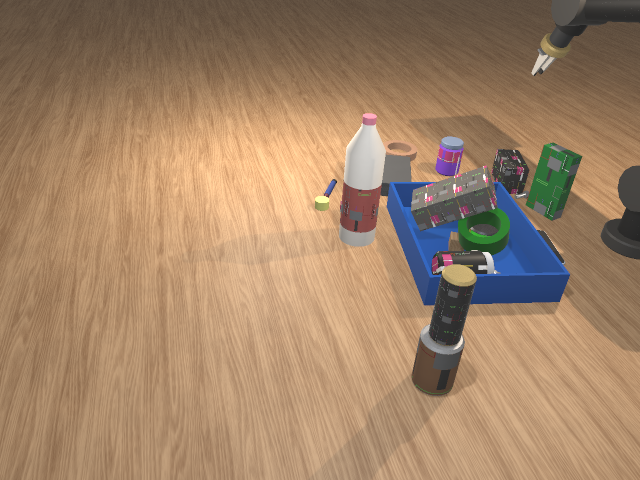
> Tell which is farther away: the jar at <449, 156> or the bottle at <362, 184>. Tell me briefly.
That would be the jar.
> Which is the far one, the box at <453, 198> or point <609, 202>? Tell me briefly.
I'd go with point <609, 202>.
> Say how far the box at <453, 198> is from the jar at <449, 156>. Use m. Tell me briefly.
~0.41m
